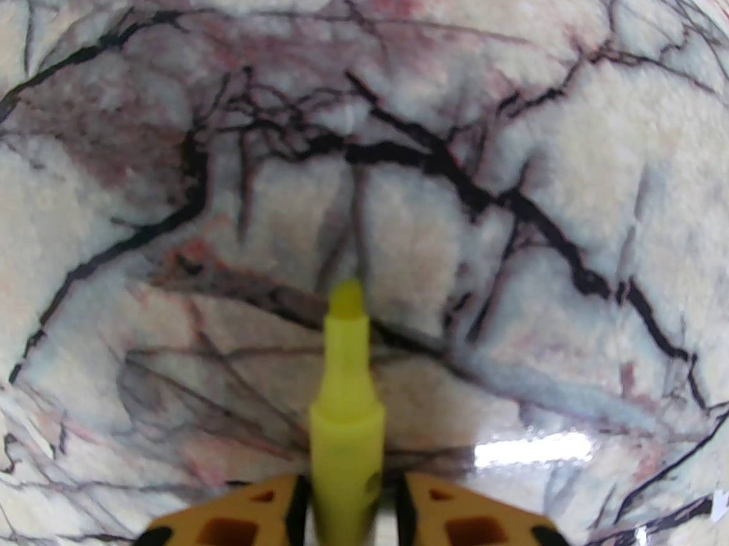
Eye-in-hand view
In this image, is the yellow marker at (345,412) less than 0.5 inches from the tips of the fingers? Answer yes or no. no
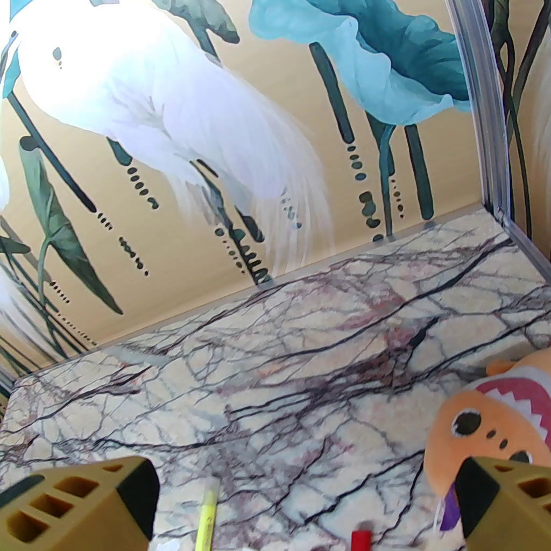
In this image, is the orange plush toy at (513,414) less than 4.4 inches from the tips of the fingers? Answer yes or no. no
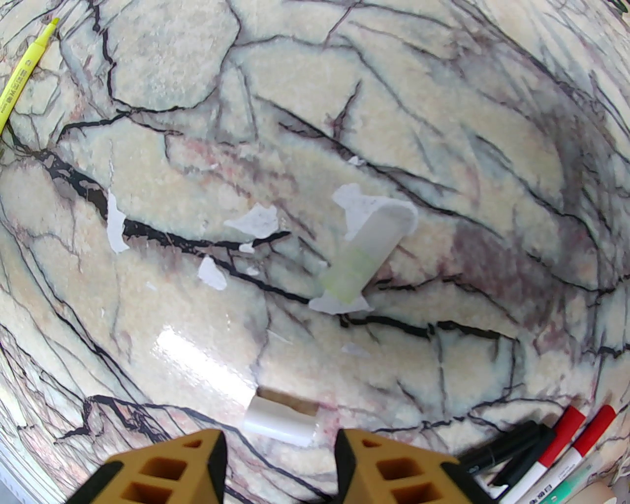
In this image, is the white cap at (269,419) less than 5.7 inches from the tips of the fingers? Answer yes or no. yes
